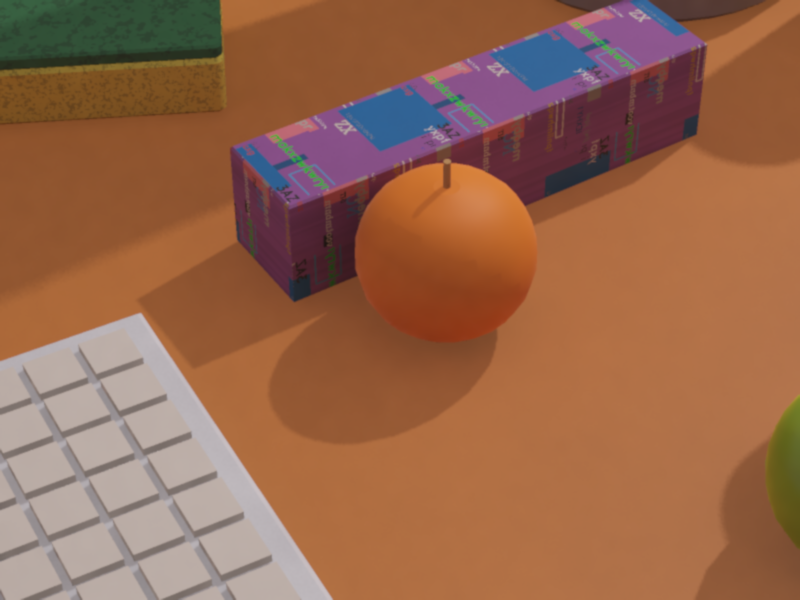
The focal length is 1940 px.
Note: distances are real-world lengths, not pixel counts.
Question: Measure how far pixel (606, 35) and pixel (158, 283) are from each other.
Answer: Around 0.188 metres.

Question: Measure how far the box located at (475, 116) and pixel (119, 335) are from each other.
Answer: Around 0.147 metres.

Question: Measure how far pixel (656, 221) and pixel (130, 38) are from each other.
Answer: Around 0.209 metres.

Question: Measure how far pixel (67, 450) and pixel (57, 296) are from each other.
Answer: Around 0.090 metres.

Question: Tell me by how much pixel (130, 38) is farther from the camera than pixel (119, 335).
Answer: by 0.104 metres

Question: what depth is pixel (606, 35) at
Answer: Its depth is about 0.714 metres.

